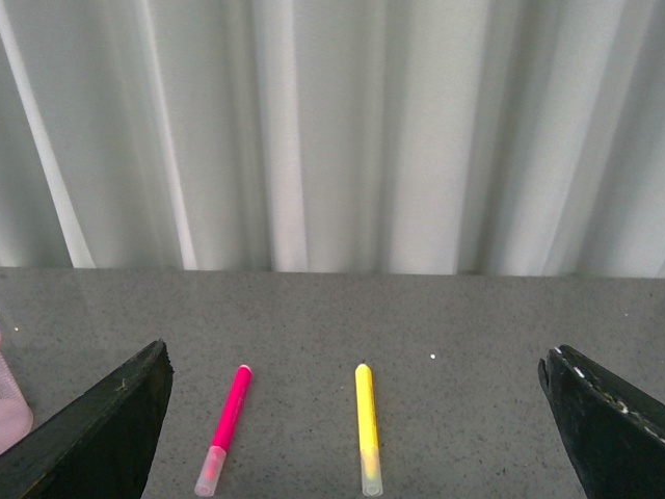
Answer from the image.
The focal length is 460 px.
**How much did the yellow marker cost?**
The photo can't show what the yellow marker cost.

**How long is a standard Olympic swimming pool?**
50 metres

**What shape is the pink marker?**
It is long, thin and roughly cylindrical.

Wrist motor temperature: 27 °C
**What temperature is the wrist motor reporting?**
27 °C

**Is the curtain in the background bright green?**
No, it isn't.

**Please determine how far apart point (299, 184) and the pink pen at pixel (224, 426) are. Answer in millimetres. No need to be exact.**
293 millimeters

